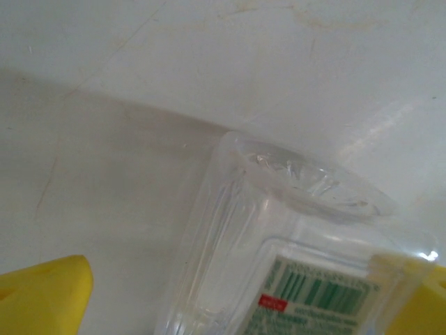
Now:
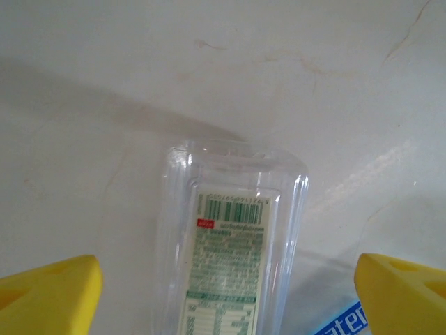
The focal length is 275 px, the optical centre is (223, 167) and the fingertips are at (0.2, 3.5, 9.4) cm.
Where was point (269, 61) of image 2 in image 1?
[243, 12]
